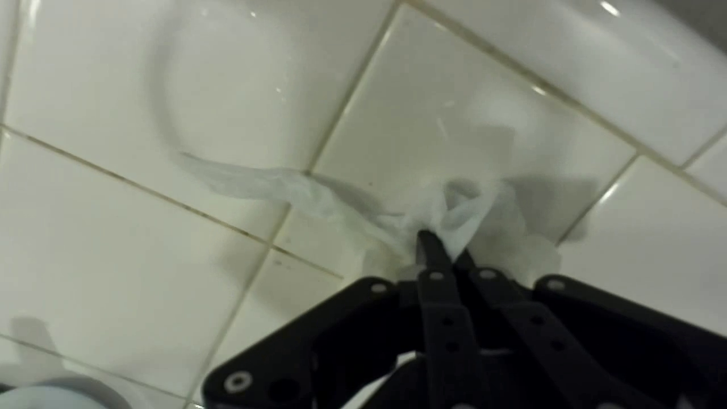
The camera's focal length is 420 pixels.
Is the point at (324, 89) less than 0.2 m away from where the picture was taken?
yes

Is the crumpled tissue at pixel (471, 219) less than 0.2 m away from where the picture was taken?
yes

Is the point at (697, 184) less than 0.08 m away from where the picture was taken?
no

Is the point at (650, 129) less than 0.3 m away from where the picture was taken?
yes

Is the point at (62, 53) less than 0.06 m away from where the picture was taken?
no

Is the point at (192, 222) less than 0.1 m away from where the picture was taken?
no

